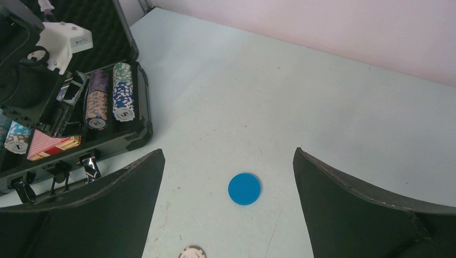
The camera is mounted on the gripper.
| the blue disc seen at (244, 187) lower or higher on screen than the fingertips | lower |
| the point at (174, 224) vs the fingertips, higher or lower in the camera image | lower |
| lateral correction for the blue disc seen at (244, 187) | right |
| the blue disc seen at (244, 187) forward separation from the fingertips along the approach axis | 2.9 in |
